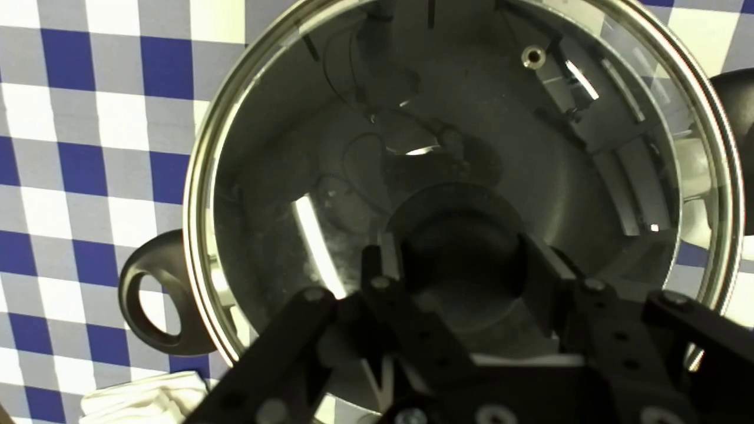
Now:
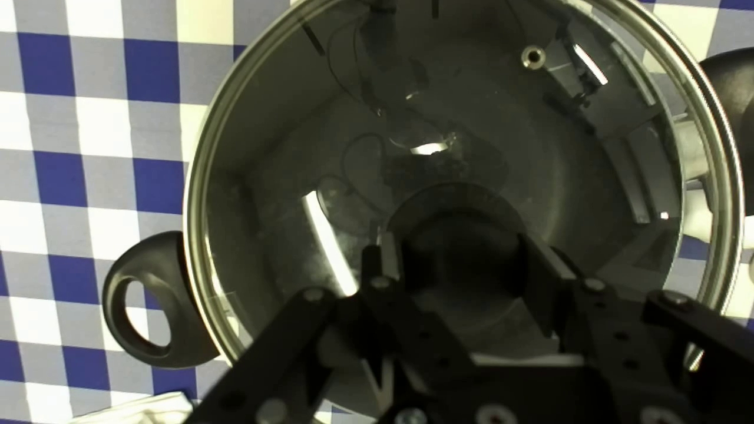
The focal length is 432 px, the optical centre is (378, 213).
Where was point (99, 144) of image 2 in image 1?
[119, 137]
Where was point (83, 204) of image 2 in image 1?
[104, 193]
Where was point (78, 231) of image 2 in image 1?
[100, 218]
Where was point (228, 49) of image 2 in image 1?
[239, 48]
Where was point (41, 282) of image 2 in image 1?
[66, 265]
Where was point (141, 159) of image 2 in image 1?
[157, 153]
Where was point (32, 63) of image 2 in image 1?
[55, 58]
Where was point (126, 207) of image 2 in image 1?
[144, 198]
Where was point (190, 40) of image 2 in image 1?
[203, 39]
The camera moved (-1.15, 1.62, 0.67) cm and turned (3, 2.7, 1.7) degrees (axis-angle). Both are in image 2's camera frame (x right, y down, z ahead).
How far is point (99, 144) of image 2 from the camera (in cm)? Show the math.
Match in image 1: (119, 137)
Lens distortion: small
Corrected for the turn = (119, 137) rotated by (-3, -2.7, -1.7) degrees = (91, 166)
Shift in y = 166 - 144 = 22 px
Pixels from centre = 166 - 213 = -47 px
Depth = (focal length * move down - pixels from centre * move ahead) / shift = (432 * 1.62 - (-47) * 0.67) / 22 = (699.84 - (-31.49)) / 22 = 731.33 / 22 = 33.2 cm
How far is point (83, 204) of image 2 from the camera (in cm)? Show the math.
Match in image 1: (104, 193)
Lens distortion: small
Corrected for the turn = (104, 193) rotated by (-3, -2.7, -1.7) degrees = (75, 224)
Shift in y = 224 - 204 = 20 px
Pixels from centre = 224 - 213 = 11 px
Depth = (focal length * move down - pixels from centre * move ahead) / shift = (432 * 1.62 - 11 * 0.67) / 20 = (699.84 - 7.37) / 20 = 692.47 / 20 = 34.6 cm
